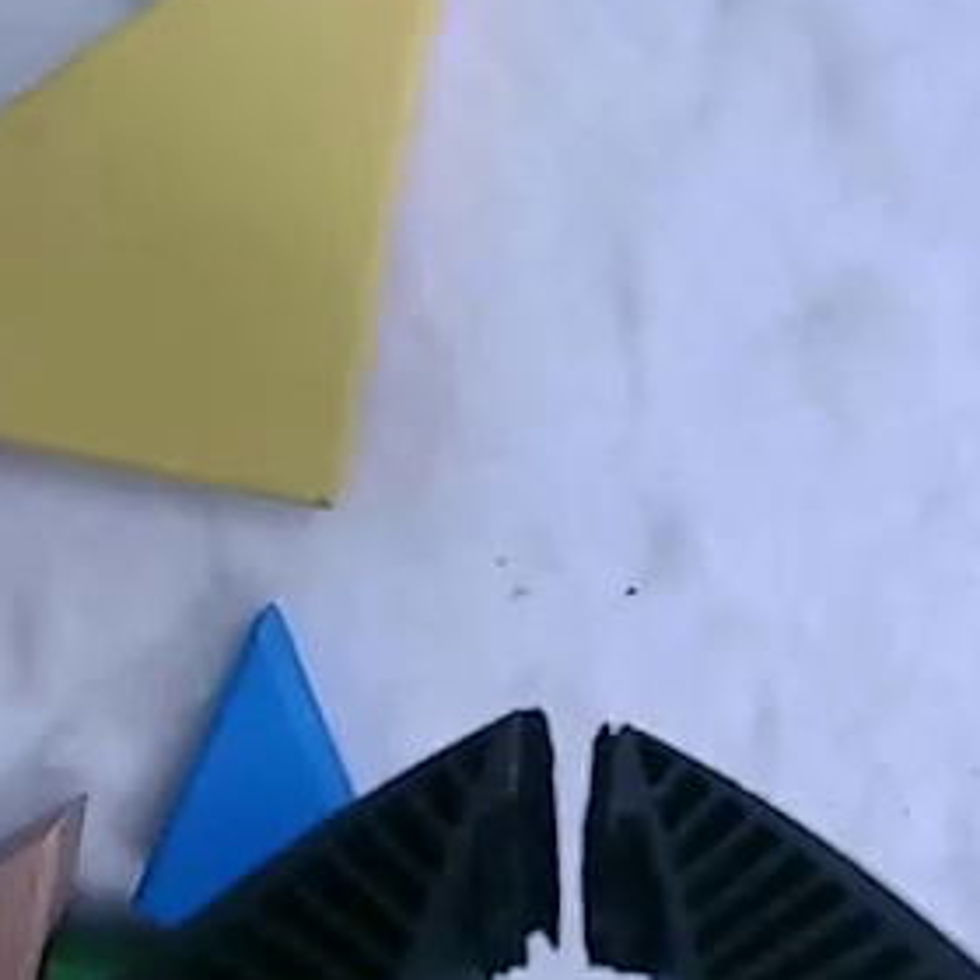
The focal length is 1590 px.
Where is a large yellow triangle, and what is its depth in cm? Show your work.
Position in the image: (127, 257)
Edges: (56, 70), (344, 479)
Span in the image = sqrt((344 - 56)^2 + (479 - 70)^2) = 500 px
Real span: about 4.7 cm
Depth = focal length * real span / span in the image = 1590 * 4.7 / 500 = 14.9 cm
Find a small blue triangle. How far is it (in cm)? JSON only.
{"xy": [274, 747], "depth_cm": 16.6}
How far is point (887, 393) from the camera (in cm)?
16.4
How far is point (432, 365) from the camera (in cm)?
16.4
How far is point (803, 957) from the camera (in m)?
0.101
